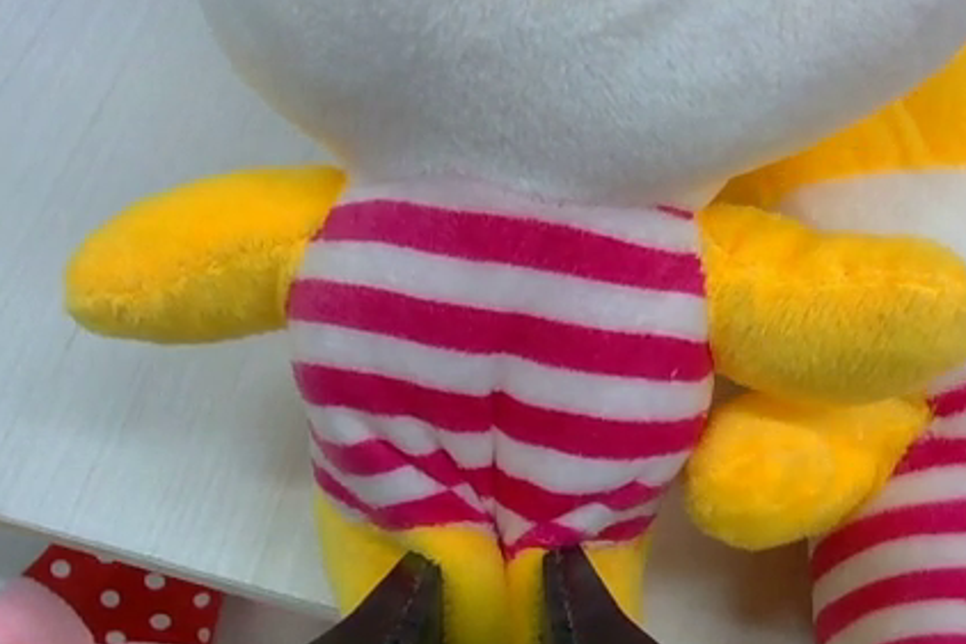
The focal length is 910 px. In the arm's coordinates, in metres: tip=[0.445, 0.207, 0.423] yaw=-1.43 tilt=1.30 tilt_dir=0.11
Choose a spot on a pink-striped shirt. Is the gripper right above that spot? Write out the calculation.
Pink-striped shirt: pixel (502, 356)
Where the gripper would land: (497, 554)
Offset right in the image ≈ -0.002 m
Offset up in the image ≈ 0.017 m
Image right, in the arm's axes = (cos(yaw), sin(yaw)) = (cos(-1.43), sin(-1.43)) = (0.140, -0.990)
Image up, in the arm's axes = (-sin(yaw), cos(yaw)) = (0.990, 0.140)
Move = offset right × image right + offset up × image up = -0.002 × (0.140, -0.990) + 0.017 × (0.990, 0.140) = (0.017, 0.004) m
Target = tip + move = (0.445, 0.207) + (0.017, 0.004) = (0.462, 0.211) m
Length of the move = √(0.017² + 0.004²) = 0.017 m
Lined up (within 0.02 m)? 0.017 < 0.02, so yes
